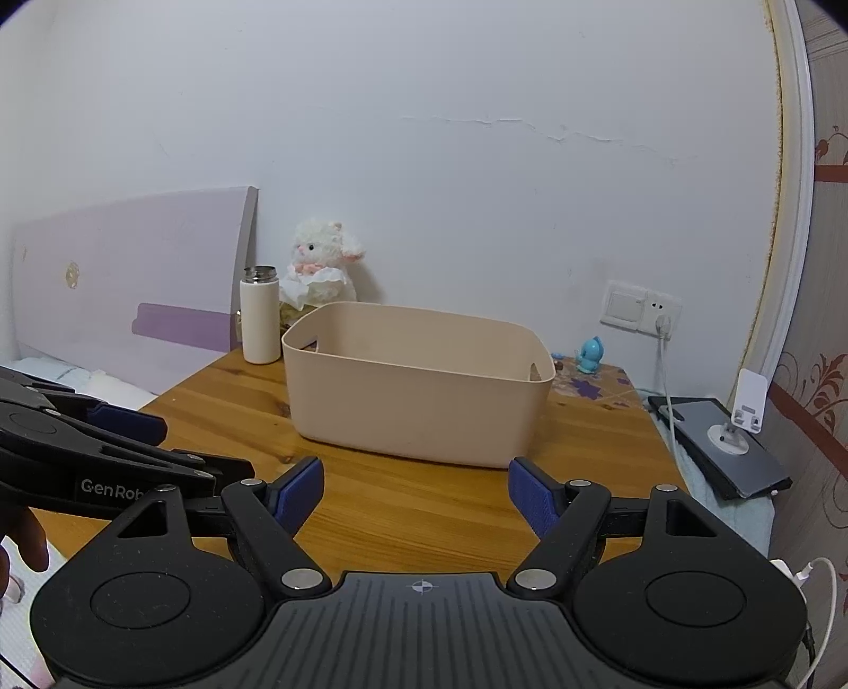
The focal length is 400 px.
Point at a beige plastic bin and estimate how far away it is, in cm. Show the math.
Position in the image: (419, 383)
Opposite edges: (285, 364), (544, 402)
Size in pixels = sqrt((544 - 285)^2 + (402 - 364)^2) = 262 px
Actual size ≈ 26.8 cm
Depth = focal length * actual size / size in pixels = 400 * 26.8 / 262 = 40.9 cm
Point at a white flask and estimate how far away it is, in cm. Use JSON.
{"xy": [260, 285], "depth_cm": 56.7}
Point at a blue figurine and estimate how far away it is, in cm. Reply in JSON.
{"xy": [590, 355], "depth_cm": 71.4}
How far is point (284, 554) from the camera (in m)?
0.064
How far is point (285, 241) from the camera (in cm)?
84.0
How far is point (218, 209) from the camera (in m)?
0.782
